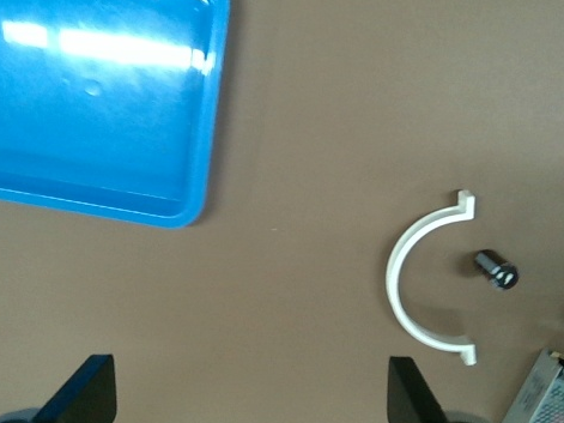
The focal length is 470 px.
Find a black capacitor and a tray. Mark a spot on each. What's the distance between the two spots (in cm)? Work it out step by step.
Black capacitor: at (496, 267), depth: about 47.2 cm
Tray: at (59, 62), depth: about 48.7 cm
Offset in the image plane: about 50.2 cm
Depth offset = 48.7 - 47.2 = 1.5 cm
Straight-line distance = sqrt(offset in the image plane^2 + depth offset^2) = sqrt(50.2^2 + 1.5^2) = 50.2 cm
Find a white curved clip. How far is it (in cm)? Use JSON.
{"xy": [456, 213], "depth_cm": 48.8}
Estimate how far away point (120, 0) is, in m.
0.471
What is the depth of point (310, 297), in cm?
53.7
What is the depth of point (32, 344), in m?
0.565
